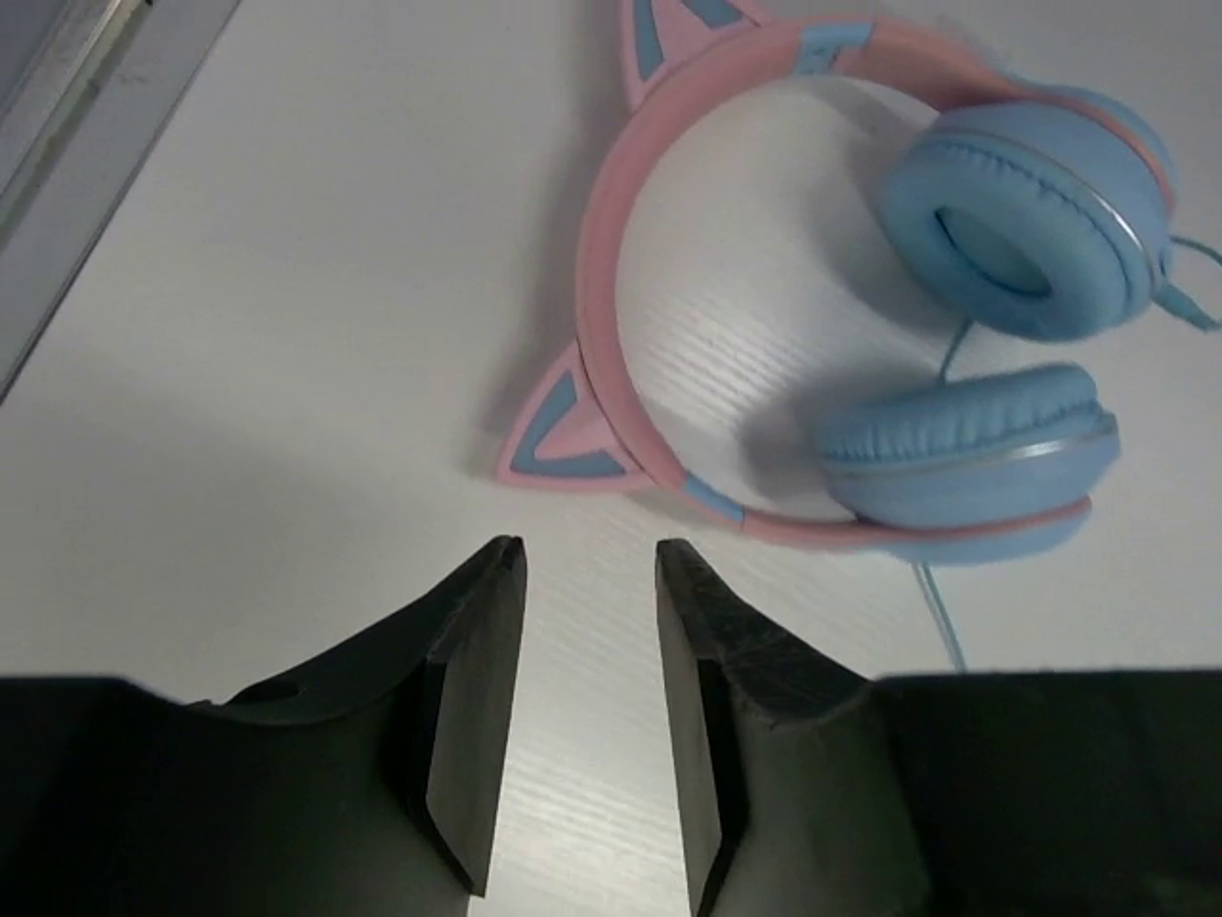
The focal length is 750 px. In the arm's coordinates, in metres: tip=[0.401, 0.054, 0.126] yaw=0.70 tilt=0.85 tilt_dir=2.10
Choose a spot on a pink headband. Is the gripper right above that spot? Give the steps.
Pink headband: at (583, 434)
Where the gripper would land: (538, 499)
Offset right in the picture ≈ 0.013 m
Offset up in the picture ≈ 0.022 m
Picture right, in the arm's axes = (cos(yaw), sin(yaw)) = (cos(0.70), sin(0.70)) = (0.765, 0.644)
Picture up, in the arm's axes = (-sin(yaw), cos(yaw)) = (-0.644, 0.765)
Move = offset right × picture right + offset up × picture up = 0.013 × (0.765, 0.644) + 0.022 × (-0.644, 0.765) = (-0.004, 0.025) m
New position = tip + move = (0.401, 0.054) + (-0.004, 0.025) = (0.397, 0.079) m
Length of the move = √((-0.004)² + 0.025²) = 0.025 m
Lined up (within 0.02 m)? 0.025 ≥ 0.02, so no
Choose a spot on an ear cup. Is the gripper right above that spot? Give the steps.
Ear cup: at (1007, 447)
Where the gripper would land: (538, 499)
Offset right in the picture ≈ 0.123 m
Offset up in the picture ≈ 0.017 m
Picture right, in the arm's axes = (cos(yaw), sin(yaw)) = (cos(0.70), sin(0.70)) = (0.765, 0.644)
Picture up, in the arm's axes = (-sin(yaw), cos(yaw)) = (-0.644, 0.765)
Move = offset right × picture right + offset up × picture up = 0.123 × (0.765, 0.644) + 0.017 × (-0.644, 0.765) = (0.083, 0.092) m
New position = tip + move = (0.401, 0.054) + (0.083, 0.092) = (0.484, 0.146) m
Length of the move = √(0.083² + 0.092²) = 0.124 m
Lined up (within 0.02 m)? 0.124 ≥ 0.02, so no
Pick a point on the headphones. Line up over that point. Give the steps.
Headphones: at (1028, 209)
Where the gripper would land: (538, 499)
Offset right in the picture ≈ 0.133 m
Offset up in the picture ≈ 0.084 m
Picture right, in the arm's axes = (cos(yaw), sin(yaw)) = (cos(0.70), sin(0.70)) = (0.765, 0.644)
Picture up, in the arm's axes = (-sin(yaw), cos(yaw)) = (-0.644, 0.765)
Move = offset right × picture right + offset up × picture up = 0.133 × (0.765, 0.644) + 0.084 × (-0.644, 0.765) = (0.048, 0.150) m
New position = tip + move = (0.401, 0.054) + (0.048, 0.150) = (0.449, 0.204) m
Length of the move = √(0.048² + 0.150²) = 0.157 m
Lined up already (within 0.02 m)? 0.157 ≥ 0.02, so no
